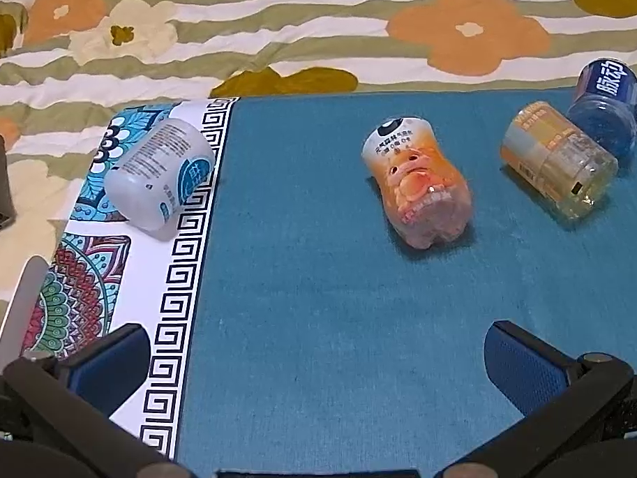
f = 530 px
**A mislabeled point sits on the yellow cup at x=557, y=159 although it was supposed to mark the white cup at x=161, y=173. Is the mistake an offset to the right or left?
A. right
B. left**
A

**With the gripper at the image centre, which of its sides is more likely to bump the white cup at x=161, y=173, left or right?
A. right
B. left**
B

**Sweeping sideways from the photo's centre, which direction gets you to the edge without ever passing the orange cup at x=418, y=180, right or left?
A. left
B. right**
A

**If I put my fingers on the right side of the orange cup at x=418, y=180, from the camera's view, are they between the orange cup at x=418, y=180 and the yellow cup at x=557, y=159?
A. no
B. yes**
B

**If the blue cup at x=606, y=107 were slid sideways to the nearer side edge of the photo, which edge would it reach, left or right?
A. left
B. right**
B

